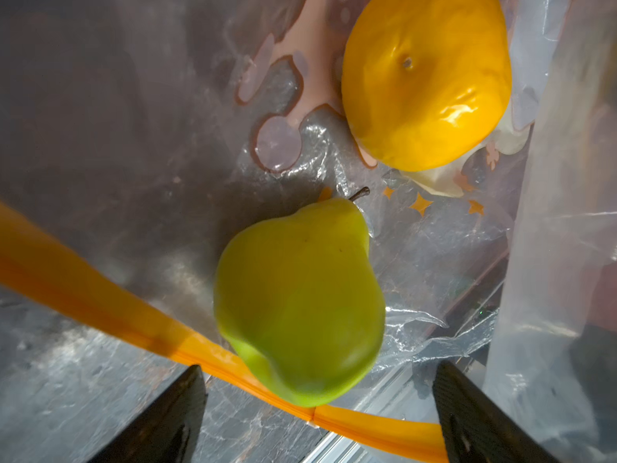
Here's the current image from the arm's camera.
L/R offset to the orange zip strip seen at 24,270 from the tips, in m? Left: 0.100m.
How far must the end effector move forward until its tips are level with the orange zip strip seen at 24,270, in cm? 1.1cm.
